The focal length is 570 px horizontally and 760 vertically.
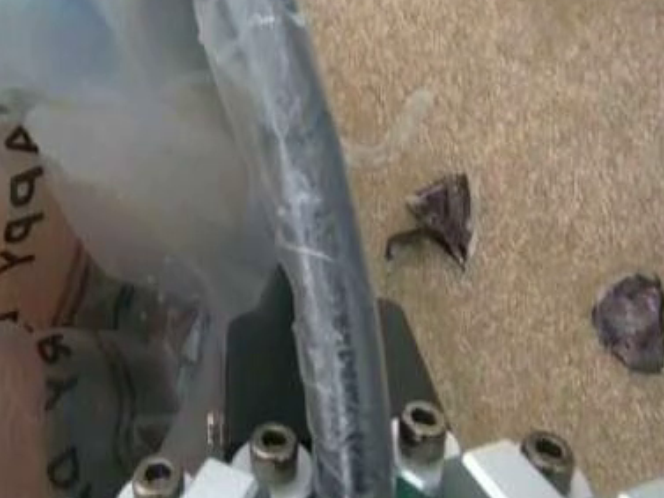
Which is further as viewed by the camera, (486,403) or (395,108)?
(395,108)

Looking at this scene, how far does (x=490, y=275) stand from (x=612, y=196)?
7.3cm

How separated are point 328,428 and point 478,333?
29.9 cm

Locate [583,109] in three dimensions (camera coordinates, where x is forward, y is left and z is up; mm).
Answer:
(373, -149, 62)

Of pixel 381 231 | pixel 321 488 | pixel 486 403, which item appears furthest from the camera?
pixel 381 231

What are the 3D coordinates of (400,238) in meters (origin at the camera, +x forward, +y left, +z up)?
(0.399, -0.045, 0.005)

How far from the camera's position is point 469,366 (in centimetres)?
36.8

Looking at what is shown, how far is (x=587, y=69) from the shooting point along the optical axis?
0.378 m

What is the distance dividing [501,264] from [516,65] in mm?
99

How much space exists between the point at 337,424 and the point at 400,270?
31.4 cm

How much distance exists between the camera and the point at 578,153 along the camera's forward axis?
0.370 metres

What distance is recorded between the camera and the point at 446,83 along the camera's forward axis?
409 millimetres

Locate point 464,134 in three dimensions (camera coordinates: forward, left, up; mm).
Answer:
(398, -85, 56)

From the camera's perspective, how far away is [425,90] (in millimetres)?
414

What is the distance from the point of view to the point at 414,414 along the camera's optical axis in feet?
0.333

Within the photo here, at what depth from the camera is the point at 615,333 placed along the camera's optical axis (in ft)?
1.128

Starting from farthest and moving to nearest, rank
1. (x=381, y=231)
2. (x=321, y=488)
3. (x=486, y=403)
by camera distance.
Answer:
(x=381, y=231) → (x=486, y=403) → (x=321, y=488)

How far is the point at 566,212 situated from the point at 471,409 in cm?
10.4

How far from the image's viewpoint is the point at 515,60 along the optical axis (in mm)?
394

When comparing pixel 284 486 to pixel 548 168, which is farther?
pixel 548 168

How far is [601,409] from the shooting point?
1.111ft

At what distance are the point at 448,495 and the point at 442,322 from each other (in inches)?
11.54
